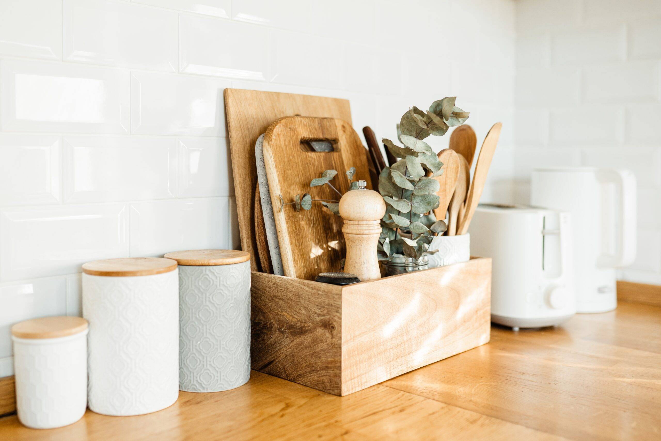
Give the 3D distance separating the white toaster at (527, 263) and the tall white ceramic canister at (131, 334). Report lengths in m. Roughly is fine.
0.6 m.
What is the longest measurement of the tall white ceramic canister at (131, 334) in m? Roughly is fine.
0.2 m.
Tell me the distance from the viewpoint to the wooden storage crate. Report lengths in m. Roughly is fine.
1.1 m.
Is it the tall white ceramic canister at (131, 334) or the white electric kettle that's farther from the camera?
The white electric kettle.
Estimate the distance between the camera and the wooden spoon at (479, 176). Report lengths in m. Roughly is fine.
1.3 m.
